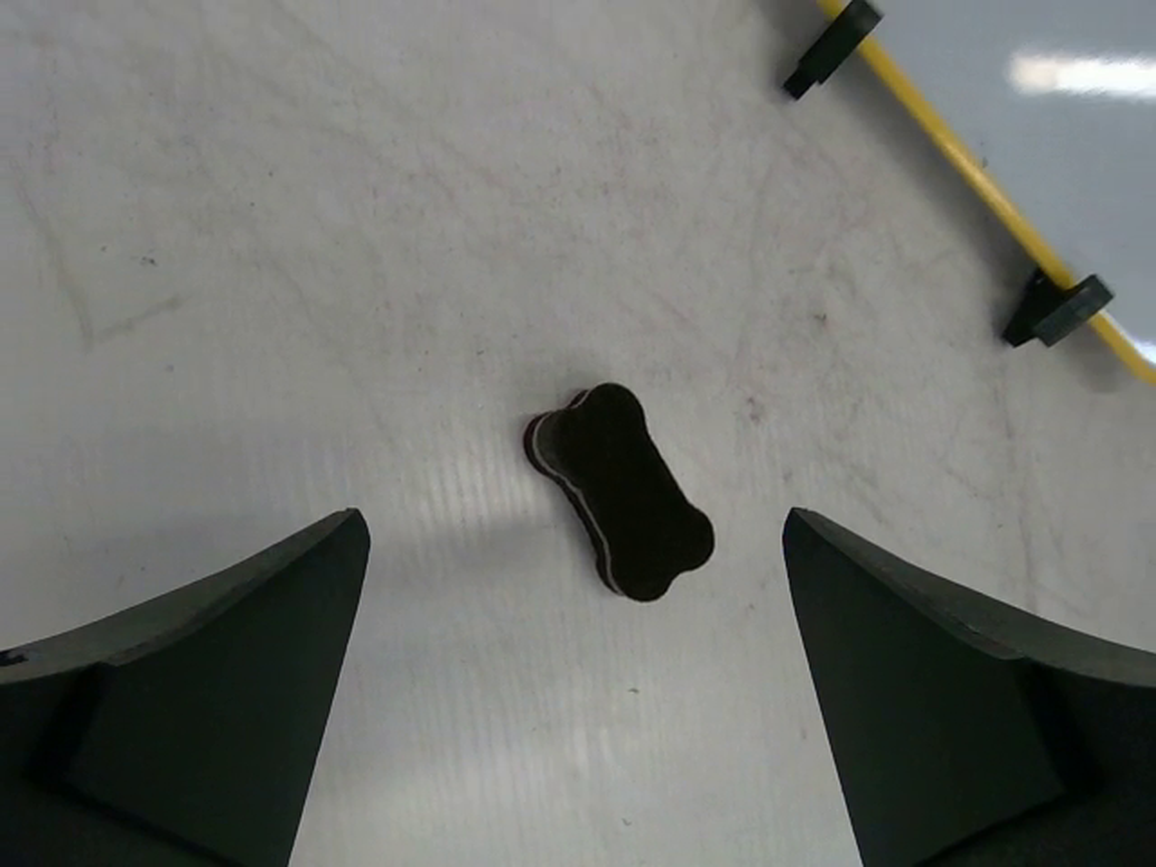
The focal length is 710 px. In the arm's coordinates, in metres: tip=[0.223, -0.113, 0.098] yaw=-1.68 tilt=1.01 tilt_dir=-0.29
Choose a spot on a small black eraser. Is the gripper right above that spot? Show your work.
Small black eraser: pixel (620, 488)
Where the gripper would land: (499, 521)
Gap right in the picture: about 0.035 m
Gap up in the picture: about 0.010 m
Picture right, in the arm's axes = (cos(yaw), sin(yaw)) = (cos(-1.68), sin(-1.68)) = (-0.109, -0.994)
Picture up, in the arm's axes = (-sin(yaw), cos(yaw)) = (0.994, -0.109)
Move = gap right * picture right + gap up * picture up = 0.035 * (-0.109, -0.994) + 0.010 * (0.994, -0.109) = (0.006, -0.036) m
Goal = tip + move = (0.223, -0.113) + (0.006, -0.036) = (0.229, -0.149) m
Length of the move = sqrt(0.006^2 + (-0.036)^2) = 0.036 m
Lined up (within 0.02 m)? 0.036 >= 0.02, so no
